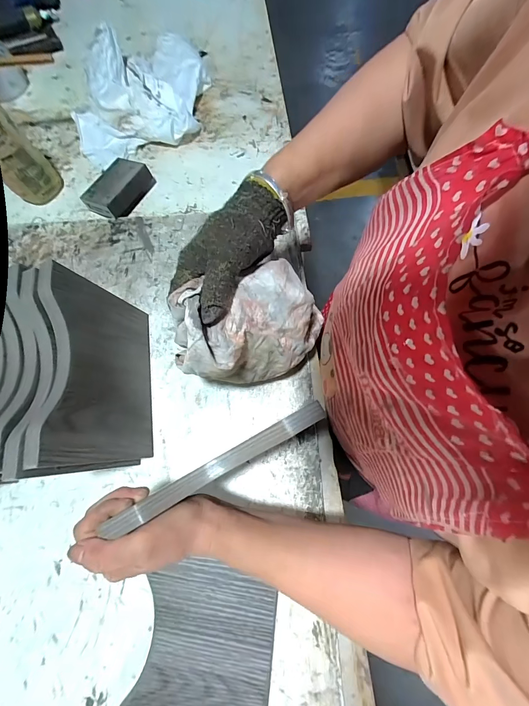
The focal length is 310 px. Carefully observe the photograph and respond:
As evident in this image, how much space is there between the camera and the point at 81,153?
56.4 cm

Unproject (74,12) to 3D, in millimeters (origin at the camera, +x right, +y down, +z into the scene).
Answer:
(-491, -880, 805)

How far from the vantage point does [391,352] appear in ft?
0.544

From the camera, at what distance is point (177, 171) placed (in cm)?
55.1

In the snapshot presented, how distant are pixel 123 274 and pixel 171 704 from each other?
1.648 ft

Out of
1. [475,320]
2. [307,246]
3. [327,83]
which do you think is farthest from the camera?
[327,83]

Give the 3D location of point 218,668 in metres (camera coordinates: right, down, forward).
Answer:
(-0.046, 0.313, 0.309)

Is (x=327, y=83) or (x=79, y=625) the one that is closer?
(x=79, y=625)

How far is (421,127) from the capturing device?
0.274 m

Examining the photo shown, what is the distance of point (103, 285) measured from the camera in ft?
1.532

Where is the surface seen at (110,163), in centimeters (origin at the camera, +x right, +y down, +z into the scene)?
(-27.2, -33.5, 55.1)

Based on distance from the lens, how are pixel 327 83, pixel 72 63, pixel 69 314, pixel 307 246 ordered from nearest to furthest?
1. pixel 69 314
2. pixel 307 246
3. pixel 72 63
4. pixel 327 83

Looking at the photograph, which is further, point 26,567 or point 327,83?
point 327,83

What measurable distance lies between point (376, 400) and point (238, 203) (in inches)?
7.75

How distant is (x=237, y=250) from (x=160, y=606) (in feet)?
1.196

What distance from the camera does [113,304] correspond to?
37.5 cm

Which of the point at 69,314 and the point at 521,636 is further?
the point at 69,314

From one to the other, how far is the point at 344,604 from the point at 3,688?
37.4cm

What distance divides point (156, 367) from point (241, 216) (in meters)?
0.243

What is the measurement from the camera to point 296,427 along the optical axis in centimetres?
25.0

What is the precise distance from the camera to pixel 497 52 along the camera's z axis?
171 mm

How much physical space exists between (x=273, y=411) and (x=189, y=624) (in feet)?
0.774

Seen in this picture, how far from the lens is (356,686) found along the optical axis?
1.040 feet
